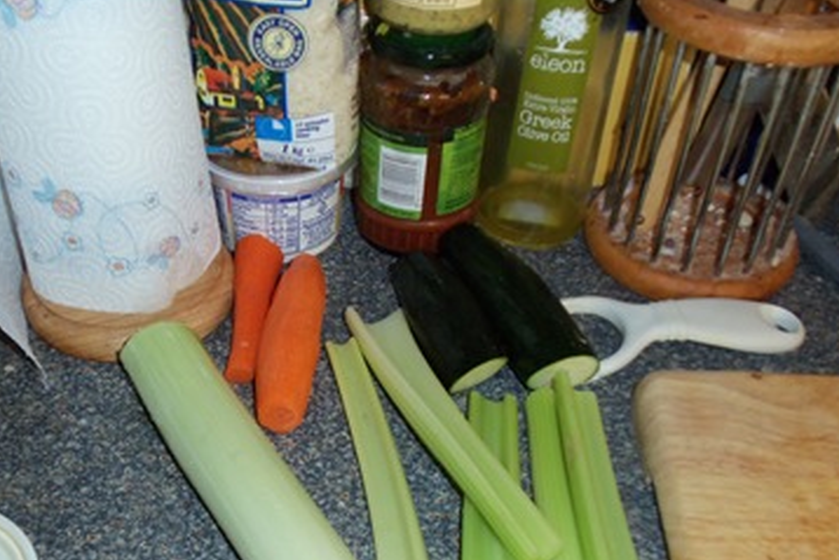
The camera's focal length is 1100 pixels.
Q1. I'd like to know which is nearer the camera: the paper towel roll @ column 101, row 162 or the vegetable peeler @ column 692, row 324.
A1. paper towel roll

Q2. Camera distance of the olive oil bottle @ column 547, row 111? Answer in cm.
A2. 62

